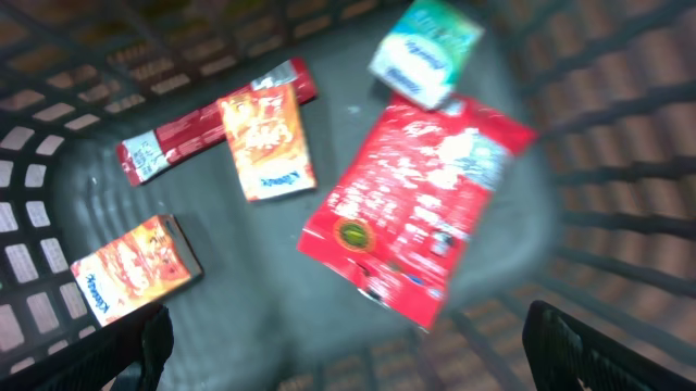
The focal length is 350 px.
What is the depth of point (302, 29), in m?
0.247
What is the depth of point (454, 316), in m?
0.257
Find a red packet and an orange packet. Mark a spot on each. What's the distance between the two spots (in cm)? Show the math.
Red packet: pixel (387, 231), depth ≈ 25.1 cm
Orange packet: pixel (259, 112), depth ≈ 23.9 cm
Gap in the image plane ≈ 12.0 cm
Depth gap = 25.1 - 23.9 = 1.2 cm
Total distance = √(gap in the image plane² + depth gap²) = √(12.0² + 1.2²) = 12.1 cm
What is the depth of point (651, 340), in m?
0.167
